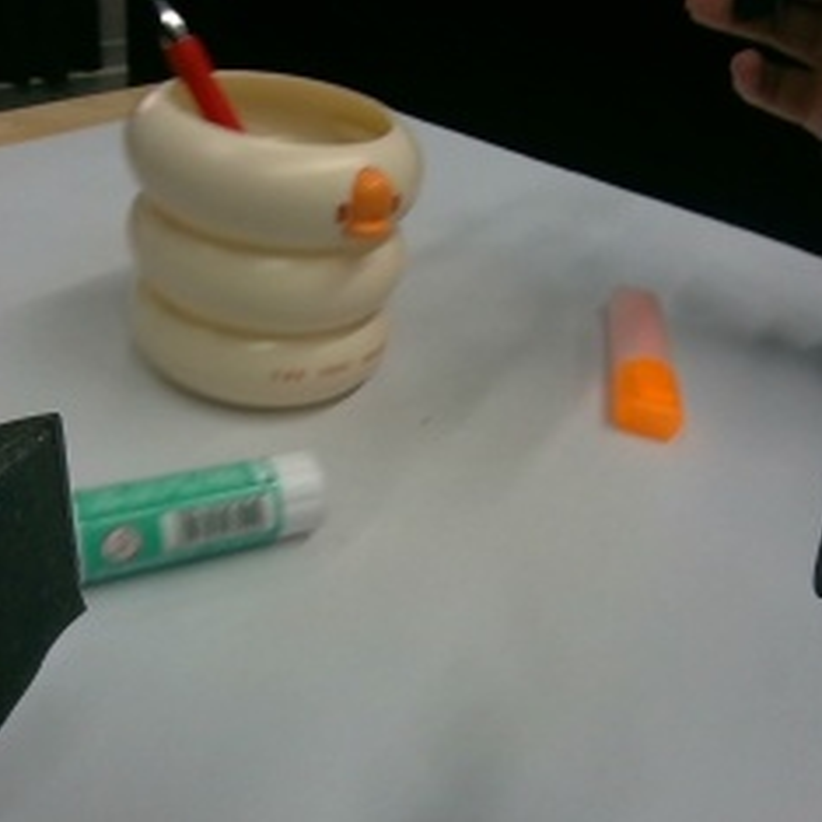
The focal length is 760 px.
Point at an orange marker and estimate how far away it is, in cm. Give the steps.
Location: (645, 383)
Opposite edges: (612, 365), (671, 362)
Size in pixels = sqrt((671 - 612)^2 + (365 - 362)^2) = 59 px
Physical size: about 2.6 cm
Distance = focal length * physical size / size in pixels = 760 * 2.6 / 59 = 33.5 cm
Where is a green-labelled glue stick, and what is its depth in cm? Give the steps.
Location: (187, 515)
Opposite edges: (191, 471), (207, 554)
Size in pixels = sqrt((207 - 191)^2 + (554 - 471)^2) = 85 px
Physical size: about 2.4 cm
Distance = focal length * physical size / size in pixels = 760 * 2.4 / 85 = 21.5 cm
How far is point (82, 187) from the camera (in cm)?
41.5
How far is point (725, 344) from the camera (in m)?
0.40
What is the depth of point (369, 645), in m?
0.21
